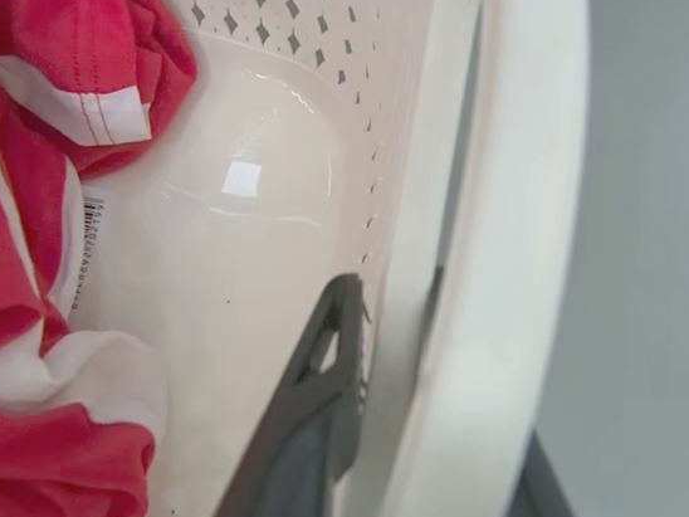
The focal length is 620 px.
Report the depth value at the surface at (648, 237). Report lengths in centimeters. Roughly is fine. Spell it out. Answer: twenty-five centimetres
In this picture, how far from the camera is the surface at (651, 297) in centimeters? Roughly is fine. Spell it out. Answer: twenty-four centimetres
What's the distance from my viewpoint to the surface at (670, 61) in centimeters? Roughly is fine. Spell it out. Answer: twenty-five centimetres
